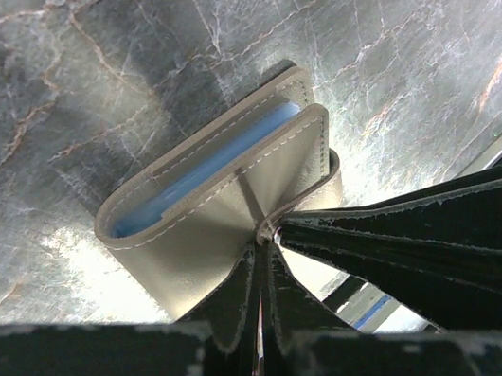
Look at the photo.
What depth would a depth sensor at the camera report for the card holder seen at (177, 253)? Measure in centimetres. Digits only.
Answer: 12.0
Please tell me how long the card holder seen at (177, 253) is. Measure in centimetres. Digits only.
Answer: 7.3
